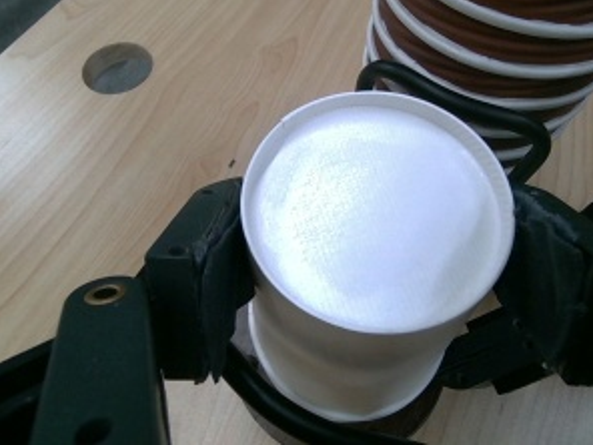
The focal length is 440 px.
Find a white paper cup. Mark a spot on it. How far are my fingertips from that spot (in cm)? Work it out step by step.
Where the fingertips would meet: at (361, 233), depth ≈ 11.4 cm
White paper cup: at (379, 201), depth ≈ 9.2 cm
Forward = object depth - fingertip depth = 9.2 - 11.4 = -2.2 cm
Right of the fingertips ≈ 0.2 cm
Down from the fingertips ≈ -0.8 cm
Distance = sqrt(forward^2 + right^2 + down^2) = sqrt((-2.2)^2 + 0.2^2 + (-0.8)^2) = 2.3 cm
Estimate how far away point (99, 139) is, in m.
0.281
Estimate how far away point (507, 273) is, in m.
0.093
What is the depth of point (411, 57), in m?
0.144
